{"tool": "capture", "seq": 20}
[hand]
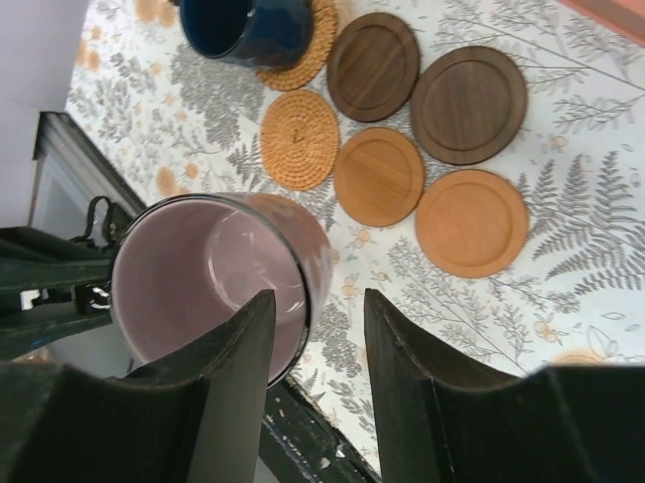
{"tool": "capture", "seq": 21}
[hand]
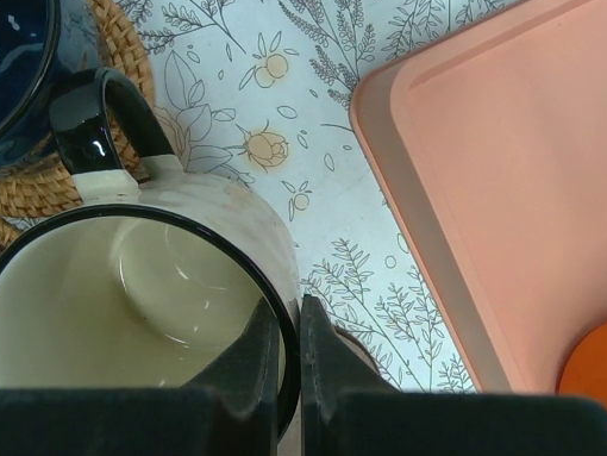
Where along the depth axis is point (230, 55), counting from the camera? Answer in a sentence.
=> The z-distance from the camera to point (230, 55) is 21.5cm.
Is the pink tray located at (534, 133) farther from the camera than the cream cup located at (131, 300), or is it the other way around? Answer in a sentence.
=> Comparing how far the pink tray located at (534, 133) and the cream cup located at (131, 300) are from the camera, the farther is the pink tray.
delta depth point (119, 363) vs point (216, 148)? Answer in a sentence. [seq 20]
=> The extra depth of point (119, 363) over point (216, 148) is 19.9cm.
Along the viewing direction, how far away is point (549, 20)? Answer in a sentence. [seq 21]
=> Point (549, 20) appears at a camera distance of 22.5cm.
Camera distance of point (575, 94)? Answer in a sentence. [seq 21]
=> The z-distance from the camera to point (575, 94) is 23.3cm.
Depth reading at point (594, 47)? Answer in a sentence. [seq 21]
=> Point (594, 47) has a depth from the camera of 23.2cm.
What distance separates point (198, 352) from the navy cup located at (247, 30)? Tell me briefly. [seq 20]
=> Straight-line distance, point (198, 352) to the navy cup located at (247, 30): 28.9cm.
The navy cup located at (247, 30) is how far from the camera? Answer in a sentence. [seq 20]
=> Seen from the camera, the navy cup located at (247, 30) lies at a depth of 30.2cm.
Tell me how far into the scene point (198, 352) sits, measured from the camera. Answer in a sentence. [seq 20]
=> The estimated depth of point (198, 352) from the camera is 8.5cm.
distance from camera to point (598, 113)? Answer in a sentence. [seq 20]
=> Seen from the camera, point (598, 113) lies at a depth of 27.1cm.
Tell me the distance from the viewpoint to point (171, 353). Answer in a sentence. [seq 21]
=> From where the picture was taken, point (171, 353) is about 18.1cm away.
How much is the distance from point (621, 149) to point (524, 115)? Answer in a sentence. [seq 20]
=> A straight line from point (621, 149) to point (524, 115) would be 6.7cm long.
